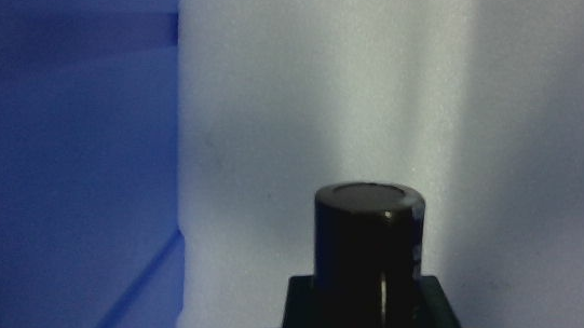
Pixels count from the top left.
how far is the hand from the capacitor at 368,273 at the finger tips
Something like 4.6 cm.

